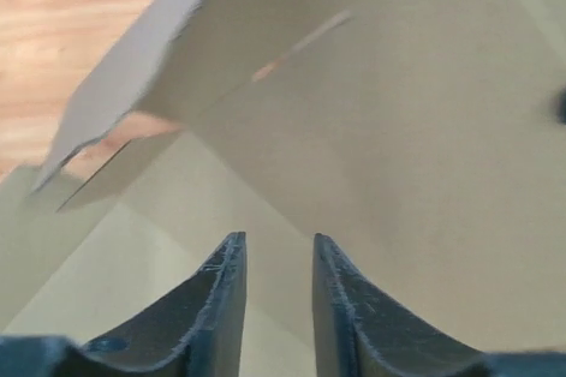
Straight-line range from the fingertips to the small cardboard box located at <361, 46>: 4.0 inches.
